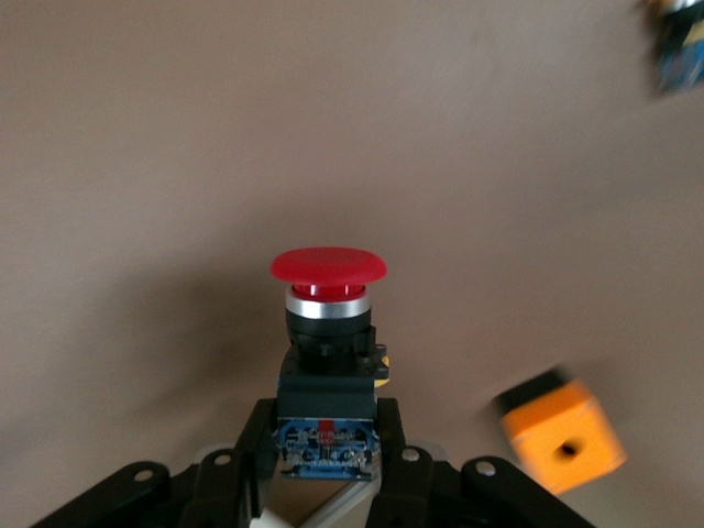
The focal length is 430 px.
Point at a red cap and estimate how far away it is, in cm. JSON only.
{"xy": [323, 274], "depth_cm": 13.6}
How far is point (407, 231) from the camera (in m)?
0.392
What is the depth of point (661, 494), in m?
0.469
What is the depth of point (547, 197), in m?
0.380
